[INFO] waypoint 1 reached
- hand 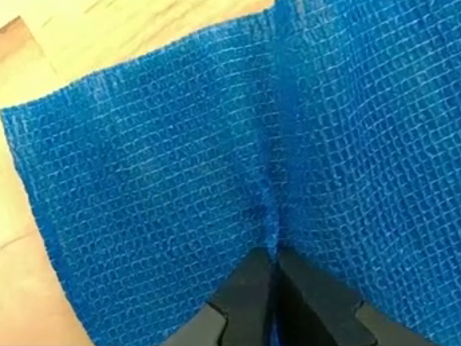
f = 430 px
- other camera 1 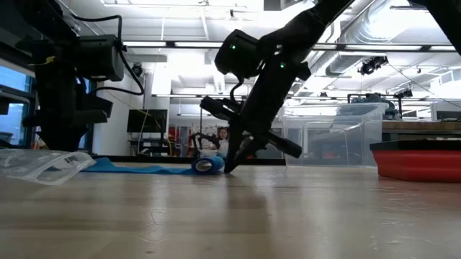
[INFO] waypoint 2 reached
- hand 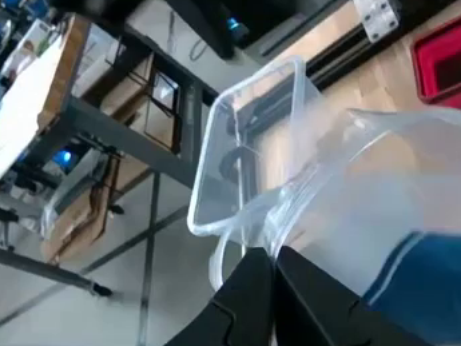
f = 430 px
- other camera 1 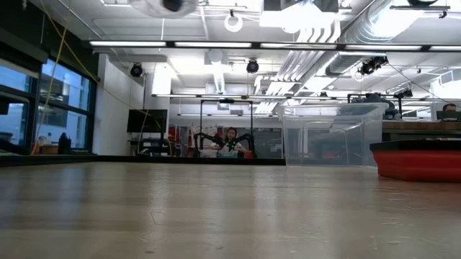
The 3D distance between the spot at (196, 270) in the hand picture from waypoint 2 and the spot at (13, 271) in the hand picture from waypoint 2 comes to 2.933 meters.
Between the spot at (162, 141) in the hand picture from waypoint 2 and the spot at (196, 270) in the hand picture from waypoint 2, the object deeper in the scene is the spot at (196, 270) in the hand picture from waypoint 2.
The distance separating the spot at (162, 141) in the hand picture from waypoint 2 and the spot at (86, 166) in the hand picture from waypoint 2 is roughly 0.823 meters.
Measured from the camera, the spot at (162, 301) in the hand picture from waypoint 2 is 2.307 meters away.
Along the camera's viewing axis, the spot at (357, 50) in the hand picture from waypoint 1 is 0.100 meters out.
